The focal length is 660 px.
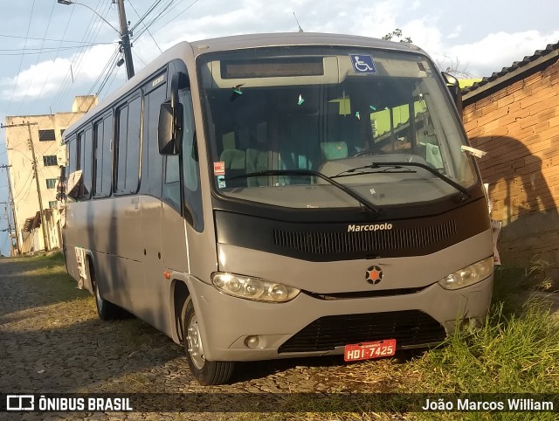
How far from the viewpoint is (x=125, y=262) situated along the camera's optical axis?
745cm

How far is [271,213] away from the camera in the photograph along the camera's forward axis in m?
4.66

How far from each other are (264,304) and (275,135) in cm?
136

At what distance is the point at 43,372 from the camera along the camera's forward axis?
6.32m

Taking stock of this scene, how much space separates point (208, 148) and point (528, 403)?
283 cm

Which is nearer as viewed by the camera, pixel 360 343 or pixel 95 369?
pixel 360 343

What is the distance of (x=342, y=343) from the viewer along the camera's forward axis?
4805 mm

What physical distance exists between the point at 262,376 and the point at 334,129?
216 cm

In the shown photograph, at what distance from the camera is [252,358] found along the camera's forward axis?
4.80 metres

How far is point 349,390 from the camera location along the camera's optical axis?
16.6ft

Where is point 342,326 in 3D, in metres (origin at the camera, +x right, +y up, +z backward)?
(0.46, -0.83, -4.74)

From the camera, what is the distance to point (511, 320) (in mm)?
5309

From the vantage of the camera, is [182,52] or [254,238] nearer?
[254,238]

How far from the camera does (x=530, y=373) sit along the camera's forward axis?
185 inches

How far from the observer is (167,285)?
5824 mm

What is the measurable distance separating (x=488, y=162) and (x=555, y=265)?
7.59 feet

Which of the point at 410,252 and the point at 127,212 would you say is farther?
the point at 127,212

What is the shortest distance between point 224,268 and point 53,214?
159ft

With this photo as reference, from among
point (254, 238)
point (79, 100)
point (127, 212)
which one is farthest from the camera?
point (79, 100)

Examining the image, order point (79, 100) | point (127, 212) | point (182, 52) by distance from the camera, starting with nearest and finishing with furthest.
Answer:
point (182, 52)
point (127, 212)
point (79, 100)

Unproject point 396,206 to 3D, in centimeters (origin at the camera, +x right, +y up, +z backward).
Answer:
(86, 3, -484)

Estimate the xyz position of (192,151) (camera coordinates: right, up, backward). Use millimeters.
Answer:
(-685, 465, -5184)

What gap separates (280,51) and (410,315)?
2383 mm
